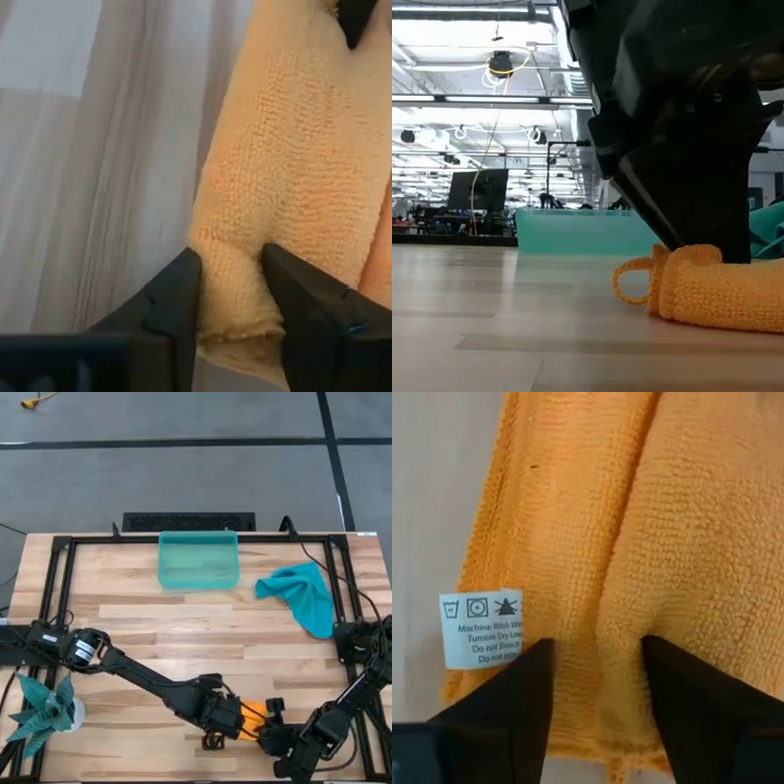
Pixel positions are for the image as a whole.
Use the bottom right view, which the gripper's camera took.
To aim the arm at the white care label at (480, 628), jog it 0.036 meters to the left and 0.006 meters up.
The forward distance from the fingertips along the gripper's axis to the ridge at (596, 610) is 0.008 meters.
To be aimed dead at the ridge at (596, 610), I should move in my camera view up.
